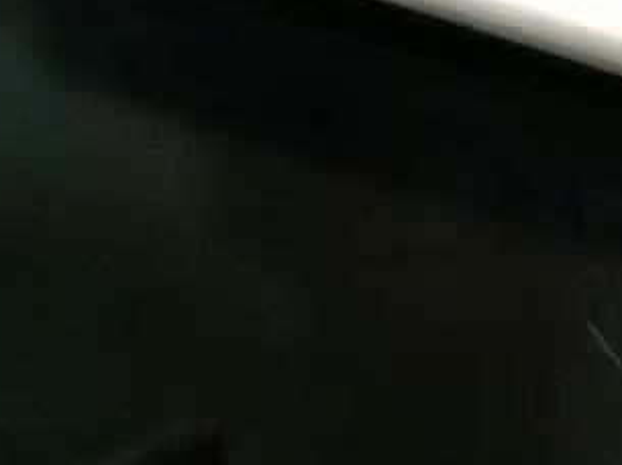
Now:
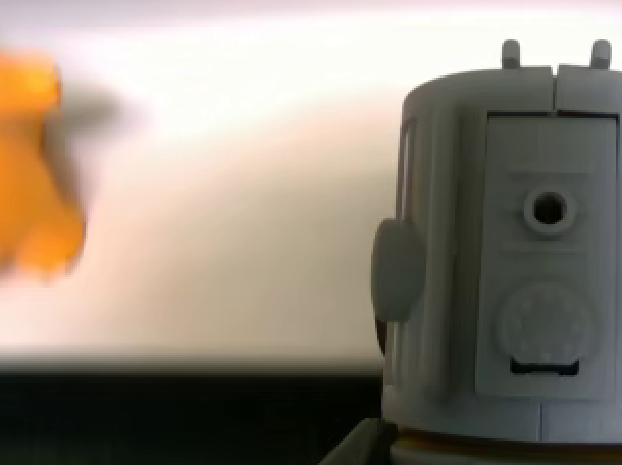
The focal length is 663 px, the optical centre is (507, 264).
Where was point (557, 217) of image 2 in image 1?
out of view
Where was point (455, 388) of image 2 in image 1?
moved
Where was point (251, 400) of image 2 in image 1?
[509, 139]
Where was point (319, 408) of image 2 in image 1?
[573, 165]
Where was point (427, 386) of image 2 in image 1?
moved
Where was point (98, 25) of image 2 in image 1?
out of view
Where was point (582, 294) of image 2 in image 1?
out of view
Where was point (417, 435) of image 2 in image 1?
on the gripper
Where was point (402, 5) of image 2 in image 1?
out of view
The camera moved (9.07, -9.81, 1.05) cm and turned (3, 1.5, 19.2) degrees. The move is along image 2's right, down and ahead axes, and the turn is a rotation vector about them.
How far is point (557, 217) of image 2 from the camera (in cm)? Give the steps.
Same point in image 1: out of view, so can't triangulate
Depth ≈ 8.3 cm
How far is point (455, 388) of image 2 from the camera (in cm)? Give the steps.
Same point in image 1: it moved, so can't triangulate
Depth ≈ 8.2 cm
